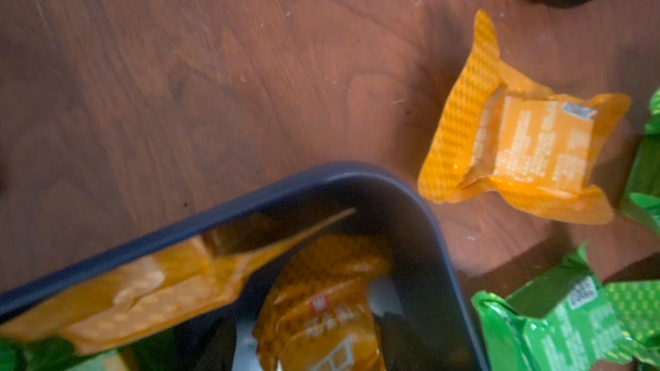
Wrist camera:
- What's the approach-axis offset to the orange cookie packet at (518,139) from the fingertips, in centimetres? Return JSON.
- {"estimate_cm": 5.1}
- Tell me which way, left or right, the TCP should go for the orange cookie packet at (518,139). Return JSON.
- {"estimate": "right"}
